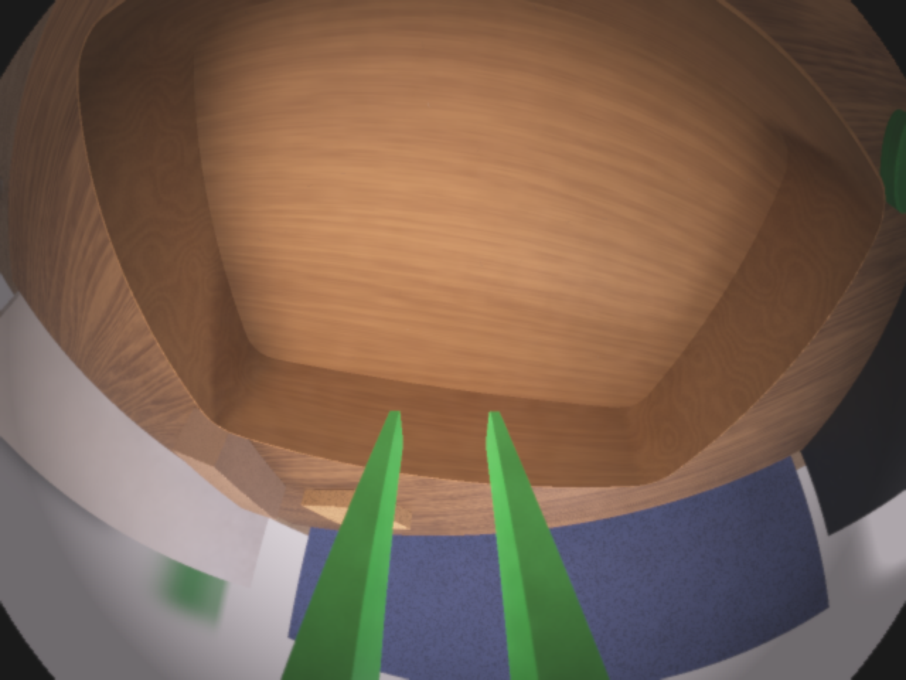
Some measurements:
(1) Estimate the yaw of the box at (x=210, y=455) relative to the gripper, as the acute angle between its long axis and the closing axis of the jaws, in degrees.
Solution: 84
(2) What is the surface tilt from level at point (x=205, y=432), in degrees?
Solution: 90
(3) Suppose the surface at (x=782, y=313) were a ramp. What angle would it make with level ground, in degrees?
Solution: 90
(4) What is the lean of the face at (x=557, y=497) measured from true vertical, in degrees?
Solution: 90
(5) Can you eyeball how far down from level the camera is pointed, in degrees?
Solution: 46
